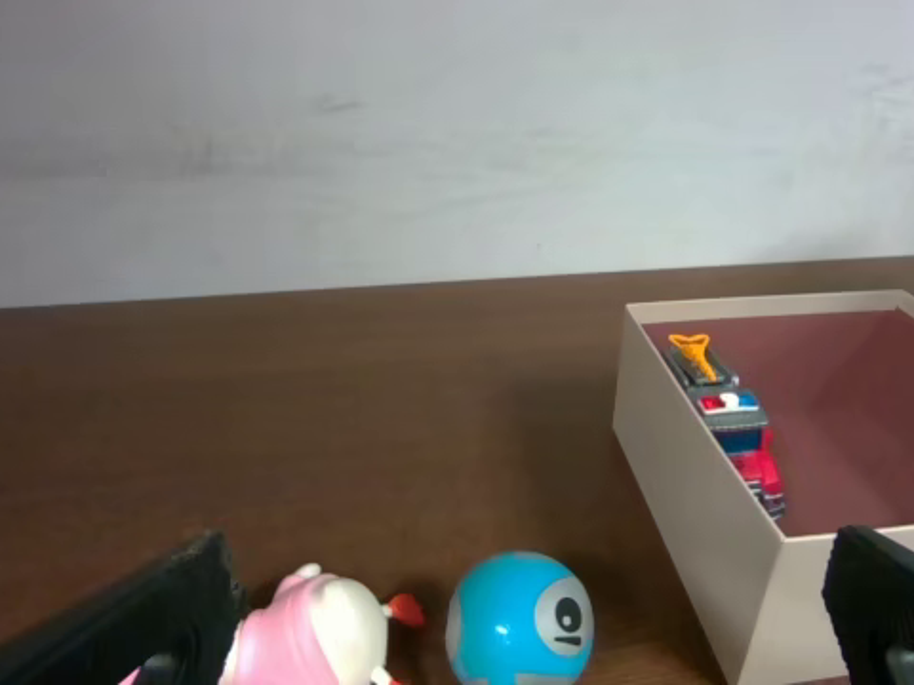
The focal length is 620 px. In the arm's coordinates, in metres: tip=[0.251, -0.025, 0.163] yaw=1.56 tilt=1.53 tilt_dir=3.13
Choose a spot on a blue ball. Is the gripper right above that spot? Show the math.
Blue ball: at (522, 626)
Spot straight below the gripper: below the picture
Error right in the picture ≈ -0.002 m
Error up in the picture ≈ 0.080 m
Picture right, in the arm's axes = (cos(yaw), sin(yaw)) = (cos(1.56), sin(1.56)) = (0.011, 1.000)
Picture up, in the arm's axes = (-sin(yaw), cos(yaw)) = (-1.000, 0.011)
Move = error right * picture right + error up * picture up = -0.002 * (0.011, 1.000) + 0.080 * (-1.000, 0.011) = (-0.080, -0.001) m
New position = tip + move = (0.251, -0.025) + (-0.080, -0.001) = (0.171, -0.026) m
Length of the move = sqrt((-0.080)^2 + (-0.001)^2) = 0.080 m
Lined up (within 0.02 m)? 0.080 >= 0.02, so no
